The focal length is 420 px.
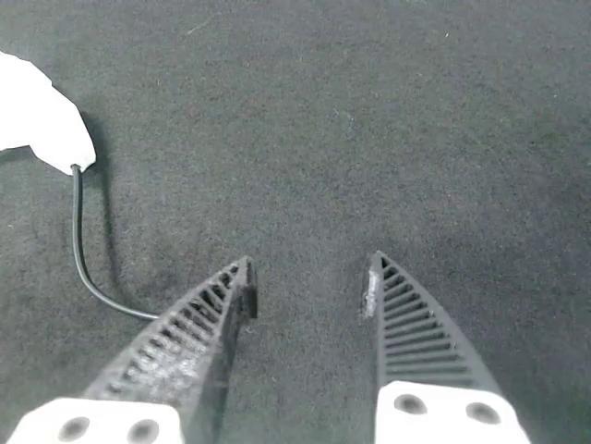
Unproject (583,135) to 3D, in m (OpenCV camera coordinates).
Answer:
(0.140, -0.039, 0.201)

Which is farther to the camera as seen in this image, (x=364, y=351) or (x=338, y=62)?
(x=338, y=62)

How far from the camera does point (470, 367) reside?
0.088 metres

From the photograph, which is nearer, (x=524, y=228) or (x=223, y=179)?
(x=524, y=228)

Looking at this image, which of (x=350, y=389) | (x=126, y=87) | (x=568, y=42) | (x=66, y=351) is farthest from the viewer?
(x=126, y=87)

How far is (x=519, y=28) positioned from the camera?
23.6 cm

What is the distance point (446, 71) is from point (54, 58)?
256 mm

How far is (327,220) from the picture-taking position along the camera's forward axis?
0.667 ft

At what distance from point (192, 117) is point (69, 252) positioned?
99 millimetres

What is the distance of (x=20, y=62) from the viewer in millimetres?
255

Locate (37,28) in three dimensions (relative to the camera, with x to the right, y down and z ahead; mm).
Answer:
(-186, -138, 308)

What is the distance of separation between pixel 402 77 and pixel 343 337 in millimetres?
146

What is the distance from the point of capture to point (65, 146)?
22.9cm

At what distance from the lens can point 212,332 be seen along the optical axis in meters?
0.100

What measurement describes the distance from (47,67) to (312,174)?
205 millimetres

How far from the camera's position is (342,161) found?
0.217 meters

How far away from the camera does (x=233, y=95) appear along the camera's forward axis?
248mm
